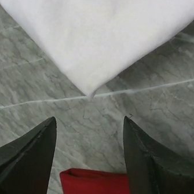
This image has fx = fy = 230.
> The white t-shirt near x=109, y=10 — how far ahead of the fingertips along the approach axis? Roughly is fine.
About 5 centimetres.
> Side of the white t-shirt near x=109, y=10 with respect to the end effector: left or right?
Right.
